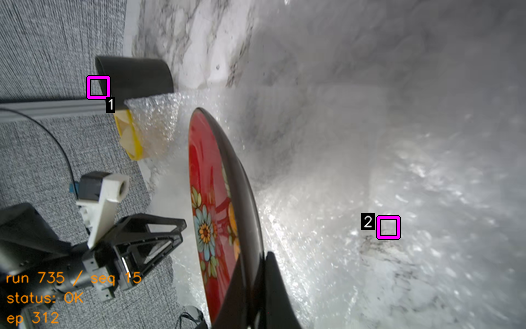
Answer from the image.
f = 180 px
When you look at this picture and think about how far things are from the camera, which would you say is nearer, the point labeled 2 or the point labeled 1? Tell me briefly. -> The nearer one is the point labeled 2.
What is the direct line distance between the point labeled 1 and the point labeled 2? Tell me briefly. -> It comes to 90.8 centimetres.
